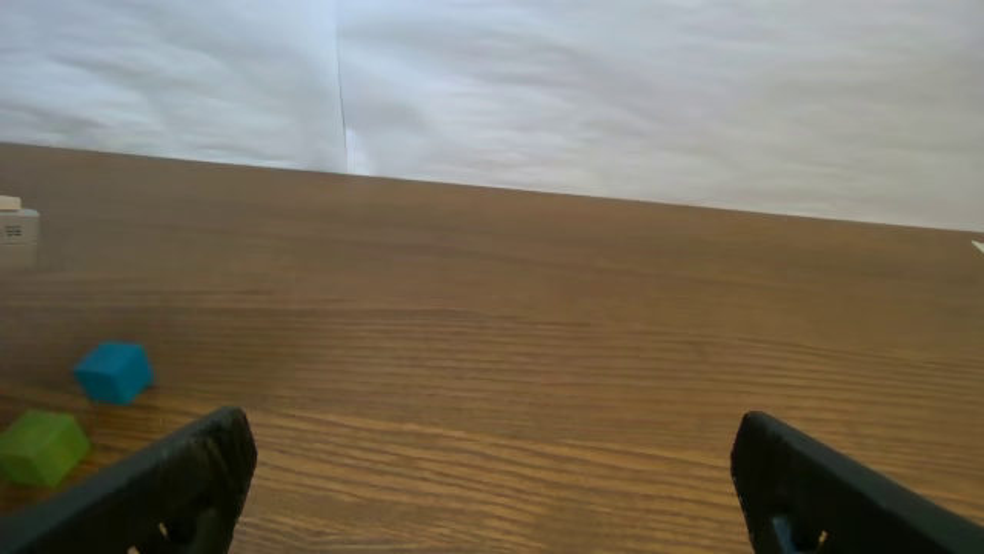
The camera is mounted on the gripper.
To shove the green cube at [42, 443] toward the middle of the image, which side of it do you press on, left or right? left
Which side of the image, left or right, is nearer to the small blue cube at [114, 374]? left
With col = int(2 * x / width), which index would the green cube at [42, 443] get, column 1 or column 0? column 0
